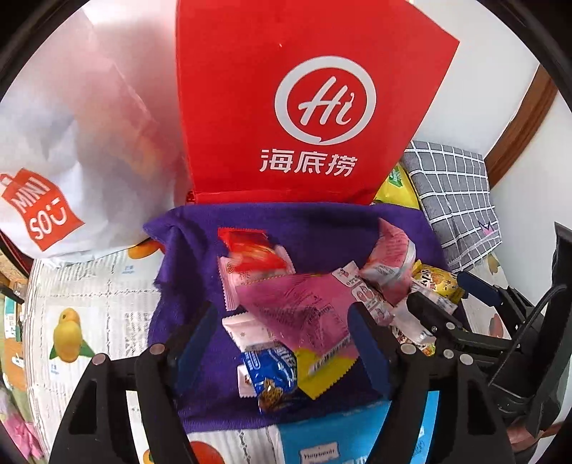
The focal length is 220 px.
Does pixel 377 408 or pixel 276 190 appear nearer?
pixel 377 408

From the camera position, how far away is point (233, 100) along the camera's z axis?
0.129 meters

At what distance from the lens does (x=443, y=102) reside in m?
0.237

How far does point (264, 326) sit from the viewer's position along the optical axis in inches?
7.05

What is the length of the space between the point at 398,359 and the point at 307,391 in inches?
3.21

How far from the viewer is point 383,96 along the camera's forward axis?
0.447ft

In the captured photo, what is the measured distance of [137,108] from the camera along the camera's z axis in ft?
0.457

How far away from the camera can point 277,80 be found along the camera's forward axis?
0.393ft

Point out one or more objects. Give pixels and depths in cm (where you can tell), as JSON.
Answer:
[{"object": "pink packet", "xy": [300, 307], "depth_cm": 15.0}, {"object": "purple cloth", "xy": [186, 257], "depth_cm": 19.8}, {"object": "red paper bag", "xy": [286, 100], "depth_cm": 13.6}, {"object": "red packet", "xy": [254, 253], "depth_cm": 20.0}, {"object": "white shopping bag", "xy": [72, 150]}, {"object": "fruit-print table cover", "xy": [79, 307]}]

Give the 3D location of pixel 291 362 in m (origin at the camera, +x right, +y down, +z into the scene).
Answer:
(0.007, 0.088, 0.153)

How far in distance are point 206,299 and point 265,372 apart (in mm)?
91

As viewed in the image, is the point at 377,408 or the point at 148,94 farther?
the point at 148,94

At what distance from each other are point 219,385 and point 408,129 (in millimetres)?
295

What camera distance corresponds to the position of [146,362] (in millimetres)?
58

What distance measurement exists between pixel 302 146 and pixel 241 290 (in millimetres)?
136

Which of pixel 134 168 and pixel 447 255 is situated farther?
pixel 447 255

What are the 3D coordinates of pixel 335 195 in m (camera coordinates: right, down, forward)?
(0.061, -0.060, 0.243)

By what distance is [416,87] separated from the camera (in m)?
0.126
